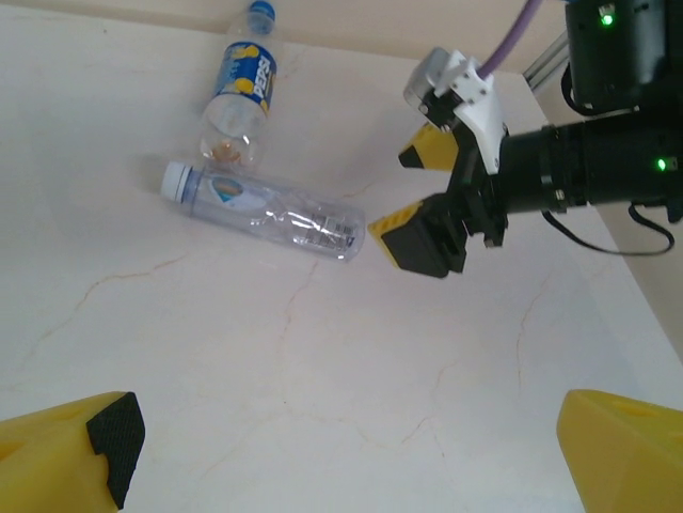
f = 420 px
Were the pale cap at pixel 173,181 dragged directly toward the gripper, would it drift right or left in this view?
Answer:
right
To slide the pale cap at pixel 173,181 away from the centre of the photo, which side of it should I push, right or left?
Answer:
right
